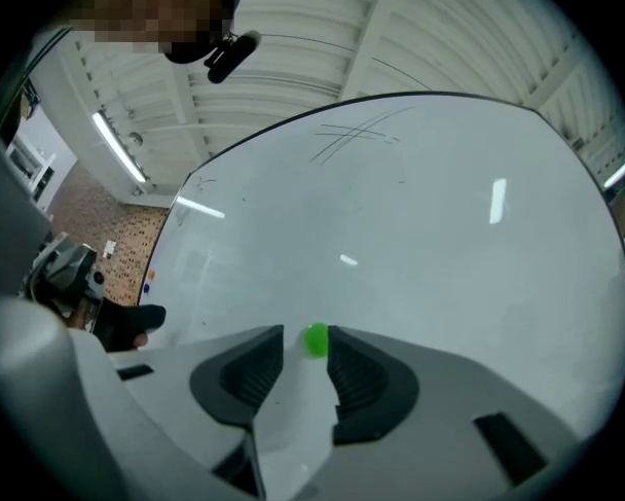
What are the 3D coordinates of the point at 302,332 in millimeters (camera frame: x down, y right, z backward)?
(80, -9, -140)

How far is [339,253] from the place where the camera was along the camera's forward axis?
15.8 centimetres

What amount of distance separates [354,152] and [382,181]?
2.94 inches

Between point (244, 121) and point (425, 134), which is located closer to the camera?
point (425, 134)

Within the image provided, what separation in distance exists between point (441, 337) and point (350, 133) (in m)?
0.308

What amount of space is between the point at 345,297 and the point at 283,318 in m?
0.068

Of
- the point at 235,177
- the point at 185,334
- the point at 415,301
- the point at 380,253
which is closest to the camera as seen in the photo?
the point at 415,301

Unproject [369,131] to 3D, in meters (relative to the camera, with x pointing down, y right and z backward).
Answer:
(-0.200, 0.097, -0.215)

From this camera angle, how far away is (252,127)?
45.08 inches

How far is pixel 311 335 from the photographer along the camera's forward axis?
0.423 feet

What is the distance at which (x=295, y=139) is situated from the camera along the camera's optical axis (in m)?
0.278

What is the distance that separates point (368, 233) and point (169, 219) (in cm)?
59.6

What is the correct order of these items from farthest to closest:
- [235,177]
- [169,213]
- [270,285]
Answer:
1. [169,213]
2. [235,177]
3. [270,285]

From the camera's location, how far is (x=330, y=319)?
13.7cm

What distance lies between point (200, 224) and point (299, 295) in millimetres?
277

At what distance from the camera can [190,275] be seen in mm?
236

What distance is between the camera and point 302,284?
0.521 ft

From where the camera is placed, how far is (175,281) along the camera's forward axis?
0.252 metres

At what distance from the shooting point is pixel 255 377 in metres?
0.064

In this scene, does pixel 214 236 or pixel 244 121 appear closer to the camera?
pixel 214 236

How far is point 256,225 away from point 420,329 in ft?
0.747

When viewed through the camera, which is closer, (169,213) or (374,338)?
(374,338)

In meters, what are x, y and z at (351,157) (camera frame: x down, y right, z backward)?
(-0.135, 0.057, -0.203)
